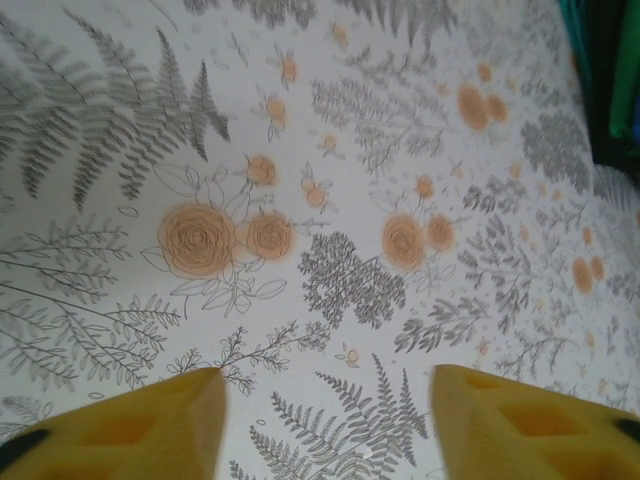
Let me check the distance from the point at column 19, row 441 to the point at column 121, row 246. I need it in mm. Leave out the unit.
135
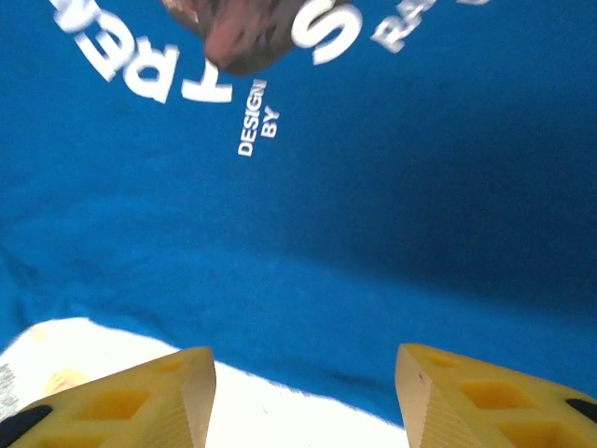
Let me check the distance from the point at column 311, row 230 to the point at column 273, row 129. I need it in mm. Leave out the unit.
51
